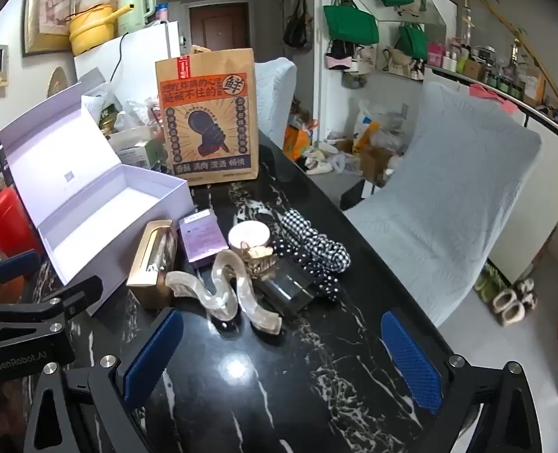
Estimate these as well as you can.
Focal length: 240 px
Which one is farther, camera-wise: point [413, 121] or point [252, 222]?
Point [413, 121]
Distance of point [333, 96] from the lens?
Around 1866 millimeters
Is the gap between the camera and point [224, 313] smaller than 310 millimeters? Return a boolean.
True
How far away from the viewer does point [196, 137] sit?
Around 364 millimeters
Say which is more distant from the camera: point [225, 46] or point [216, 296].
Point [225, 46]
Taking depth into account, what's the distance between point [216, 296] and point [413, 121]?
Around 2181 millimeters
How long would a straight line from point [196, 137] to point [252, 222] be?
Around 185 millimeters
